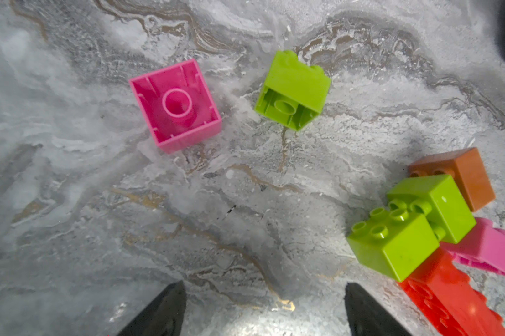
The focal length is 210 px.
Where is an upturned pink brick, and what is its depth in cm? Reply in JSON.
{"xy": [175, 104], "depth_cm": 10.5}
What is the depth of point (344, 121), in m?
0.144
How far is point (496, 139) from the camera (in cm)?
17.3
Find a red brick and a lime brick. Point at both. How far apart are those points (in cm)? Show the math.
Red brick: at (456, 309), depth ≈ 11.2 cm
Lime brick: at (292, 89), depth ≈ 10.3 cm
Gap across the image ≈ 13.9 cm
Depth gap = 11.2 - 10.3 = 0.9 cm
Distance = √(gap across the image² + depth gap²) = √(13.9² + 0.9²) = 13.9 cm
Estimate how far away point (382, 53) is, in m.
0.156
